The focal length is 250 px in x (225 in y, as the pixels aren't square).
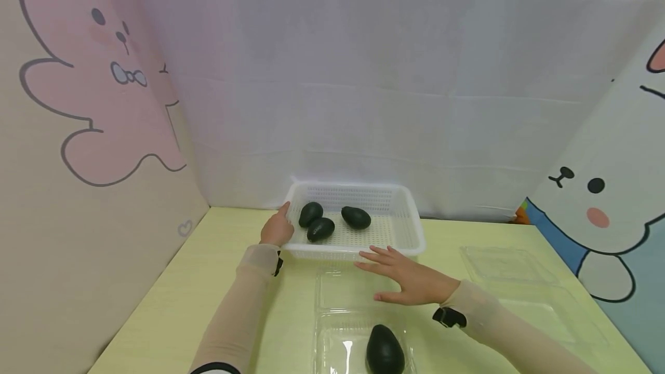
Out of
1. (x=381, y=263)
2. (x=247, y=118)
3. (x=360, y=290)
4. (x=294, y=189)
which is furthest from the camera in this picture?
(x=294, y=189)

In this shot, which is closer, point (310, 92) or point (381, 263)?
point (381, 263)

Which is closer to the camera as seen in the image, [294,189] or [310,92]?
[310,92]

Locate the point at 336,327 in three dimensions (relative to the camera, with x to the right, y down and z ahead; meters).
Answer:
(0.005, 0.311, 0.493)

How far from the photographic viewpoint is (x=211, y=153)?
69.3cm

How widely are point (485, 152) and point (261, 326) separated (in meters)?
0.688

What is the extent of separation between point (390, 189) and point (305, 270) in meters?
0.340

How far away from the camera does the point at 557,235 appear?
64.8 cm

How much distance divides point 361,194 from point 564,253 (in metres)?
0.540

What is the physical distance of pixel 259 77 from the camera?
1.896 feet

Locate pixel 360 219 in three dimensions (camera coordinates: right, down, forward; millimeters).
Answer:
(74, 102, 692)

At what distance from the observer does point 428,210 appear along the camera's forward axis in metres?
0.754

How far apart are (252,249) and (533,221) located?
78.1 cm

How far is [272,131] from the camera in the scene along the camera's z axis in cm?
65.2

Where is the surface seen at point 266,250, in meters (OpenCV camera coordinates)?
(-0.131, 0.137, 0.482)

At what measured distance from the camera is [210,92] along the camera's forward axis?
1.975 ft

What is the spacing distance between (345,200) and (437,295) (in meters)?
0.403

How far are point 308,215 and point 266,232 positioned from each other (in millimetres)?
168

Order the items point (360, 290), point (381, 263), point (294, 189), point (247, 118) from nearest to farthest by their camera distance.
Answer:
point (381, 263) < point (360, 290) < point (247, 118) < point (294, 189)

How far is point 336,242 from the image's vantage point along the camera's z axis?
66.0cm

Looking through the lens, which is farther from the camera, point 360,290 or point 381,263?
point 360,290

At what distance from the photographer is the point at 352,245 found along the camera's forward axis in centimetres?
65.9

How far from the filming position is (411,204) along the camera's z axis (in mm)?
650
